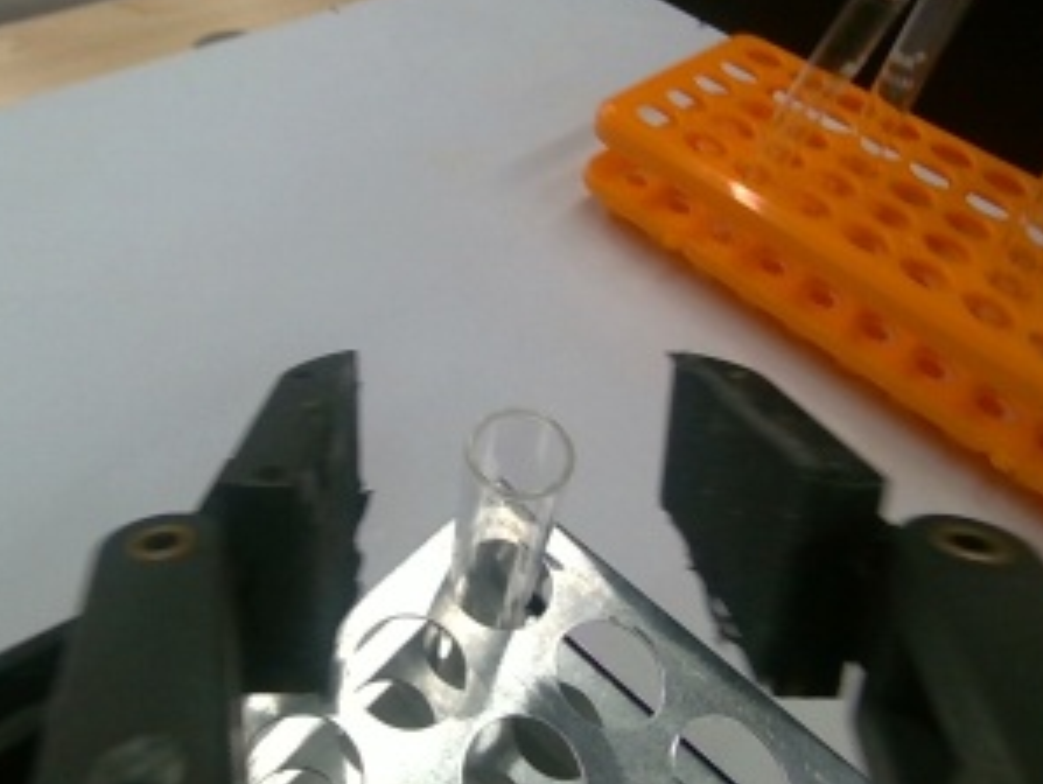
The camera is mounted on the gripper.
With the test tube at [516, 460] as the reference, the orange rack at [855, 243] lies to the right in the picture.
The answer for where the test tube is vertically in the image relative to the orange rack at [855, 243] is down.
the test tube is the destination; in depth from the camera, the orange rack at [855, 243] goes closer
